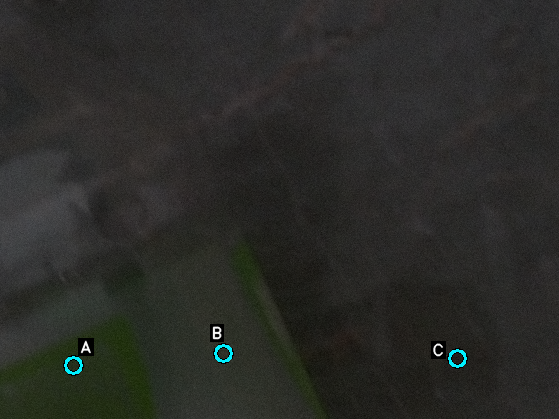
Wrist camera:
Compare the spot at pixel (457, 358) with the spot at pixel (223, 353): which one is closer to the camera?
the spot at pixel (223, 353)
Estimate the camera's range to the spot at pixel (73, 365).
I'd estimate 68 mm.
